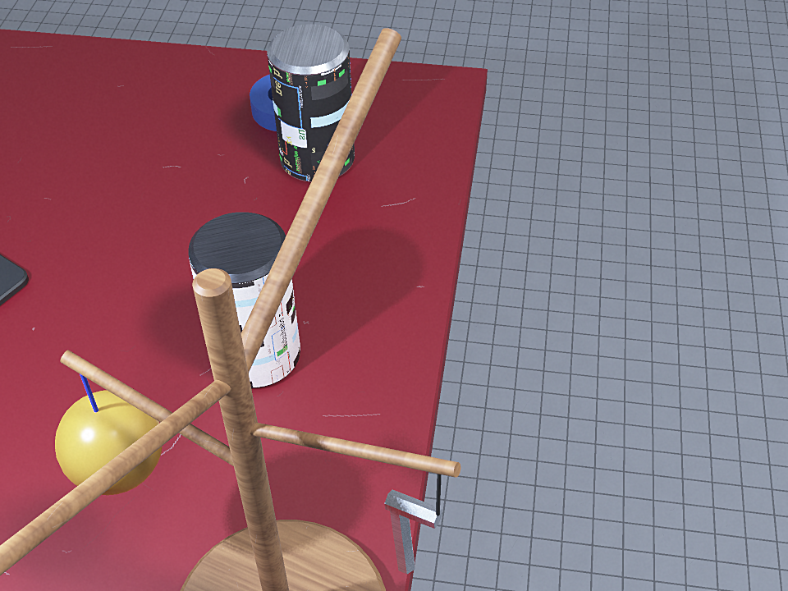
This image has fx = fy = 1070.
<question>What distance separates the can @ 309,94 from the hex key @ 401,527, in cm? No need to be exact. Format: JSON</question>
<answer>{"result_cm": 45}</answer>
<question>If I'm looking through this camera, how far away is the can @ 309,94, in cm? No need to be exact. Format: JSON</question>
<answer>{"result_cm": 85}</answer>
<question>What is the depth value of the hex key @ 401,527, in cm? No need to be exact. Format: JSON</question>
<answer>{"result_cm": 50}</answer>
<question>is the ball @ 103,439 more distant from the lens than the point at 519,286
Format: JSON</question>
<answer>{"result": false}</answer>
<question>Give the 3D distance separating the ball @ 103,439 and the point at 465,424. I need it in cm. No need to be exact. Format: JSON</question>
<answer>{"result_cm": 103}</answer>
